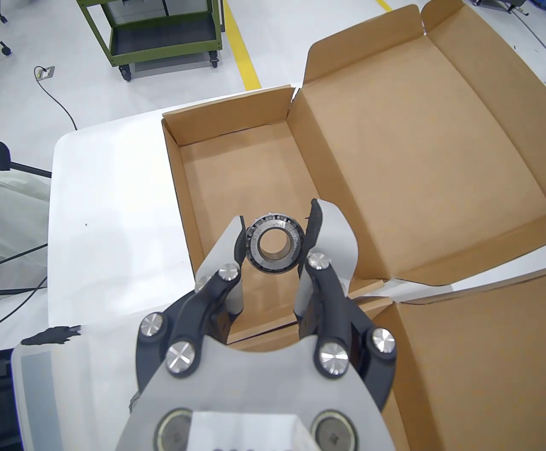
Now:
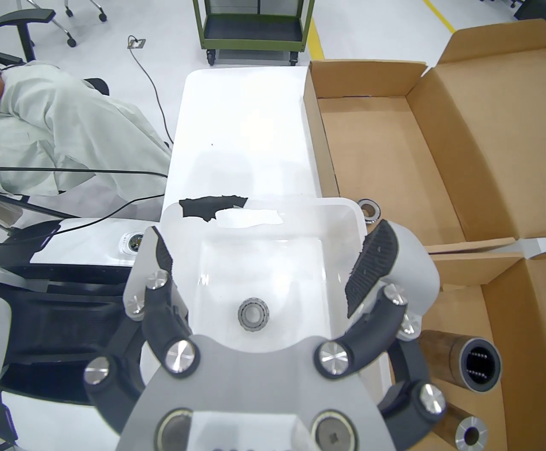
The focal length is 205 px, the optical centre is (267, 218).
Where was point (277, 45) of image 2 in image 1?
[192, 48]
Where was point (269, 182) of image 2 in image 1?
[148, 255]
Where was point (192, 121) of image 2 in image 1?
[63, 199]
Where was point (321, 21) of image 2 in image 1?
[238, 11]
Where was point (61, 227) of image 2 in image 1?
out of view
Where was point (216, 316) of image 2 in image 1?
[115, 407]
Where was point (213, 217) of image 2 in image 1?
[65, 337]
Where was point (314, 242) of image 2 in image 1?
hidden
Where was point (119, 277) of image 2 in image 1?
hidden
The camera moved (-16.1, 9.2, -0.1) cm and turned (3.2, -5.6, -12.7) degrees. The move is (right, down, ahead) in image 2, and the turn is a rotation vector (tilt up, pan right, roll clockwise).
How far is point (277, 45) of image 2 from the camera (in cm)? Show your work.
Match in image 1: (192, 48)
Lens distortion: too large to triangulate
Estimated depth ~ 120.2 cm
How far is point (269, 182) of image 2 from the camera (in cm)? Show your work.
Match in image 1: (148, 255)
Lens distortion: small
Corrected for the turn = (148, 255) rotated by (-3.2, 5.6, 12.7) degrees = (166, 241)
Shift in x = 166 - 269 = -103 px
Pixels from centre = 166 - 267 = -101 px
Depth = (focal length * move right - pixels from centre * move ahead) / shift = (205 * (-16.1) - (-101) * (-0.1)) / (-103) = (-3300.5 - 10.1) / (-103) = -3310.6 / (-103) = 32.1 cm
